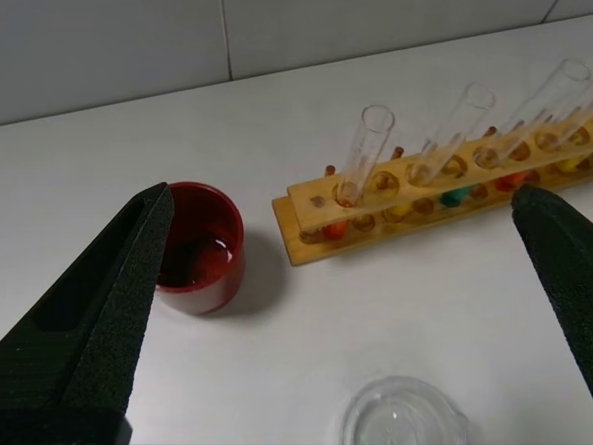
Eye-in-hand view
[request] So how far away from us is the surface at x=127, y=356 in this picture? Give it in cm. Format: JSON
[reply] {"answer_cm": 9.3}
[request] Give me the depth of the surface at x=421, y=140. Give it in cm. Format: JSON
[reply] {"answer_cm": 45.7}
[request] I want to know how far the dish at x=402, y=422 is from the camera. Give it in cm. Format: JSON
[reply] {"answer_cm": 34.2}
